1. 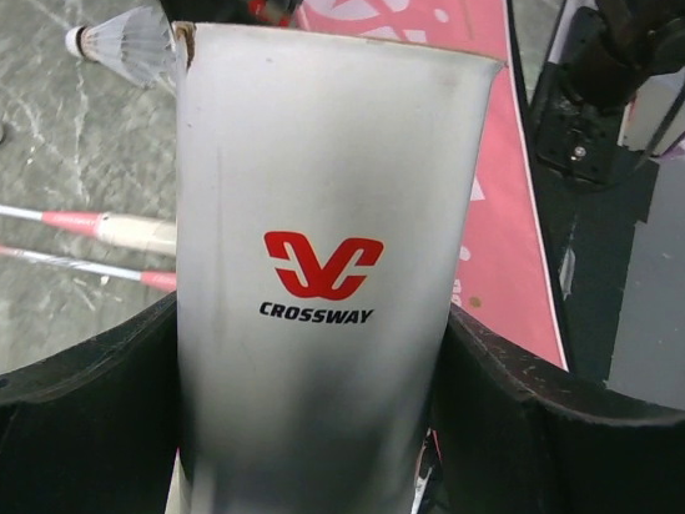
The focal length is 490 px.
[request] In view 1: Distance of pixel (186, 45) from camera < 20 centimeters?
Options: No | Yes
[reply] Yes
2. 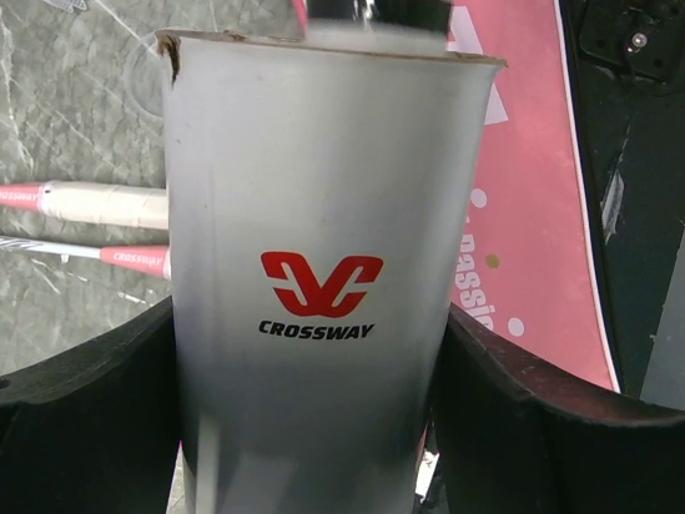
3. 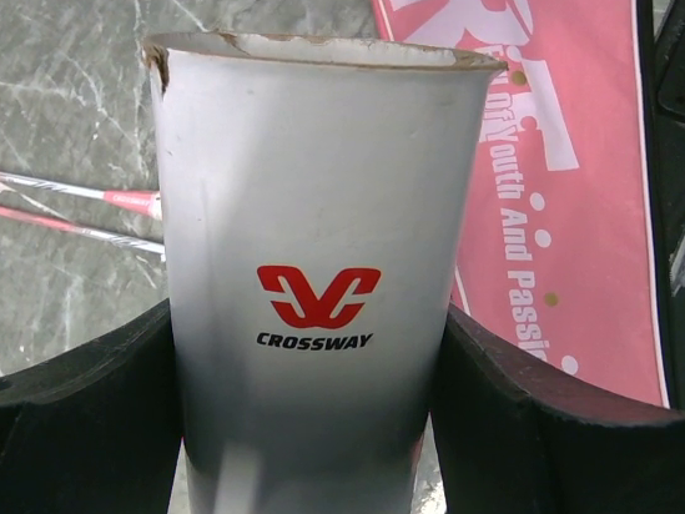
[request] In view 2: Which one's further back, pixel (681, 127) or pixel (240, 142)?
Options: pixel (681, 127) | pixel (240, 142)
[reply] pixel (681, 127)
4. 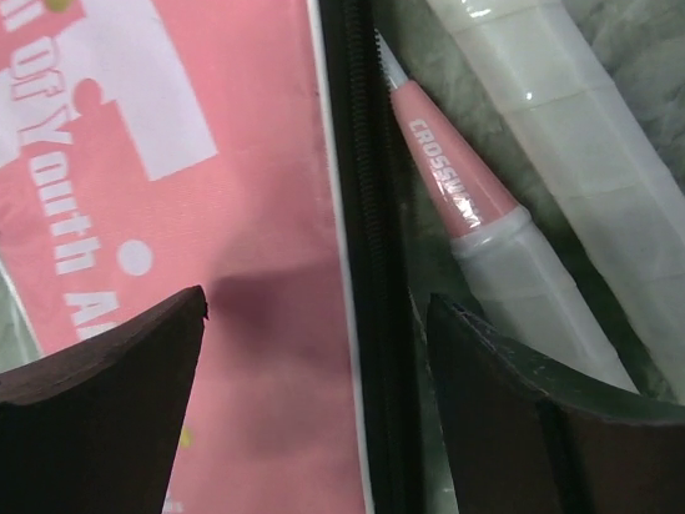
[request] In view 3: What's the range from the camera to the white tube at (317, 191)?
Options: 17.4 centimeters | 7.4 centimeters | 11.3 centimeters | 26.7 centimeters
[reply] 7.4 centimeters
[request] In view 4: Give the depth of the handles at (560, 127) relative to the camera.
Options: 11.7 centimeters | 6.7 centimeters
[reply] 11.7 centimeters
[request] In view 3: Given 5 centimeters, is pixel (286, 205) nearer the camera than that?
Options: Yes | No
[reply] No
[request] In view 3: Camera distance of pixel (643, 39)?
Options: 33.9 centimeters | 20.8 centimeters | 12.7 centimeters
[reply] 33.9 centimeters
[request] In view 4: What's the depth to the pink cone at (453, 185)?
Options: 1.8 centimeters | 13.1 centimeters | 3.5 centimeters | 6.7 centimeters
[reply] 13.1 centimeters
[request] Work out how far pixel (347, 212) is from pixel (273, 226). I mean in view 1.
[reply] 1.3 centimeters
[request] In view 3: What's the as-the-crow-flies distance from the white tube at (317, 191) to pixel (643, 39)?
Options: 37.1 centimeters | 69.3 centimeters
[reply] 37.1 centimeters
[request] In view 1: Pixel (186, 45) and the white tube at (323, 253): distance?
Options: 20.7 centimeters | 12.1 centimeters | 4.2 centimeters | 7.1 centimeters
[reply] 4.2 centimeters
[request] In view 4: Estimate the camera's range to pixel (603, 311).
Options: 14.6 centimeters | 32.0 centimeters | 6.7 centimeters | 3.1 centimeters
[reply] 14.6 centimeters
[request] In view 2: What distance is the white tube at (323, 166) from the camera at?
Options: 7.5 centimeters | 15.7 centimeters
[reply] 7.5 centimeters
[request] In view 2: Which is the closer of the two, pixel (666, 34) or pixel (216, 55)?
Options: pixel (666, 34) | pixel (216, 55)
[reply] pixel (216, 55)
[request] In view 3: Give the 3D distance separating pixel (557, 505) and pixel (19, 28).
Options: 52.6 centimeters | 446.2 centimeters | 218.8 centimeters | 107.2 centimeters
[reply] 52.6 centimeters
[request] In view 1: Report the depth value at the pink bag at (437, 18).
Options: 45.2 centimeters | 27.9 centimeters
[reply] 45.2 centimeters
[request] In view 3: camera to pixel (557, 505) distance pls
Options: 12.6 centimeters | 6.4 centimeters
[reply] 6.4 centimeters
